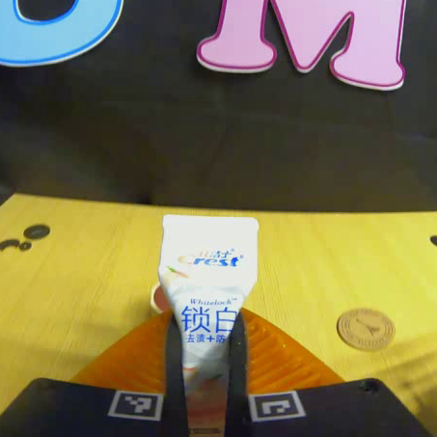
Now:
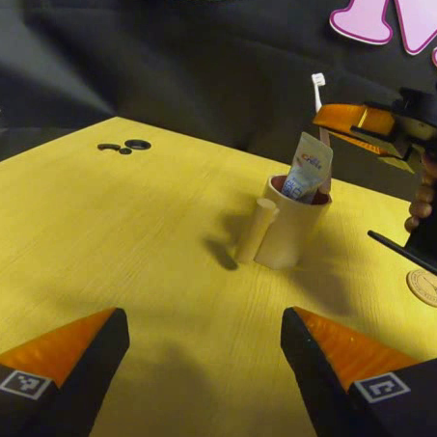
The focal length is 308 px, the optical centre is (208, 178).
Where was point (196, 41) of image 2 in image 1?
[58, 109]
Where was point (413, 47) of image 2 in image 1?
[305, 62]
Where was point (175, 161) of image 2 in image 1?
[75, 245]
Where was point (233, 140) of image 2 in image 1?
[135, 196]
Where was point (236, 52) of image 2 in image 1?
[103, 112]
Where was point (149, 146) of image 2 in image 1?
[48, 230]
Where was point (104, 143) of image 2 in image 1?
[4, 239]
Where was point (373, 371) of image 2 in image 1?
on the gripper
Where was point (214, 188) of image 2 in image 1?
[118, 273]
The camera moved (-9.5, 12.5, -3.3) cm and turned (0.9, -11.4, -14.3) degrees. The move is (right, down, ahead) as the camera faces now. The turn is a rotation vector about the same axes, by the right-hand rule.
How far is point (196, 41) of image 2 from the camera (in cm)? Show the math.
In image 1: (58, 109)
Lens distortion: too large to triangulate
Depth ≈ 54.0 cm
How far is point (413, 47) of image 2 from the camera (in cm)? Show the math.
In image 1: (305, 62)
Lens distortion: too large to triangulate
Depth ≈ 41.8 cm
